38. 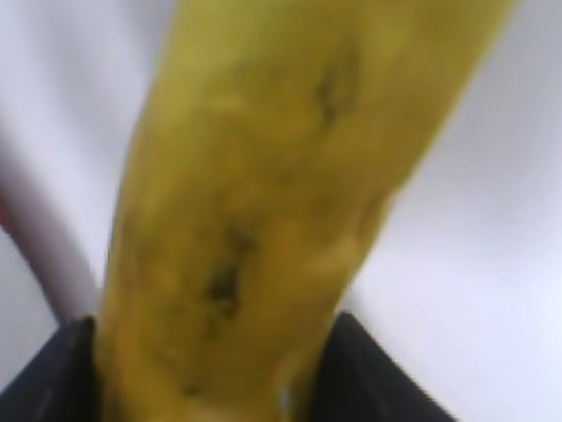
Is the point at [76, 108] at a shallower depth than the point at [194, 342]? no
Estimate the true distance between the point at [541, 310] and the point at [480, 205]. about 1.0 in
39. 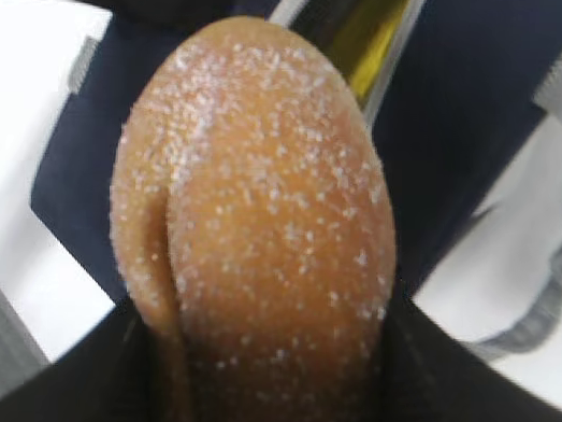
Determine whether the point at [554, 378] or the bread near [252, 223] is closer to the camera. the bread near [252, 223]
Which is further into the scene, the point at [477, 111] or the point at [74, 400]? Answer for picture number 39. the point at [477, 111]
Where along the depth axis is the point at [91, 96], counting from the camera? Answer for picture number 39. about 7.6 in
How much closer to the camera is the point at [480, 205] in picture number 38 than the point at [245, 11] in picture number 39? 1.1 in
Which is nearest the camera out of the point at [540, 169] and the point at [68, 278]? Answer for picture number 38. the point at [540, 169]
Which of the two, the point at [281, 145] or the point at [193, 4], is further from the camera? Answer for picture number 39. the point at [193, 4]
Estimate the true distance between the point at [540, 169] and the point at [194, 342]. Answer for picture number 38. about 3.4 in
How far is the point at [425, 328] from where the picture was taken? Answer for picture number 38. about 6.7 in
